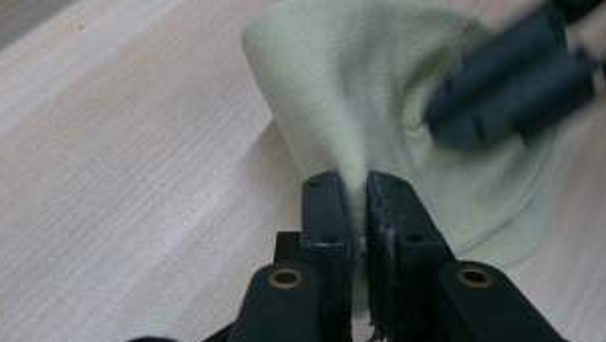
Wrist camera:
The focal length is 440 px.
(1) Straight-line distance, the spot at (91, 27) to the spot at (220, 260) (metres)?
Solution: 0.097 m
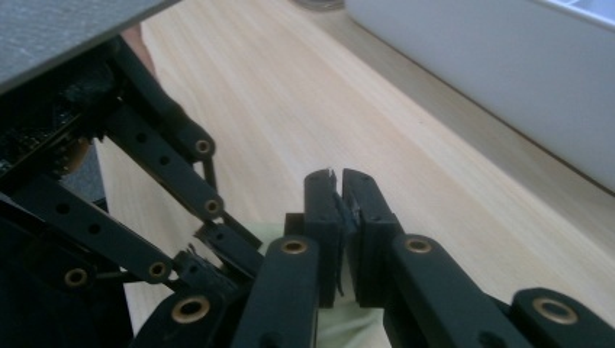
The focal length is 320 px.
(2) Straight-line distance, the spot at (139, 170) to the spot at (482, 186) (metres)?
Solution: 0.220 m
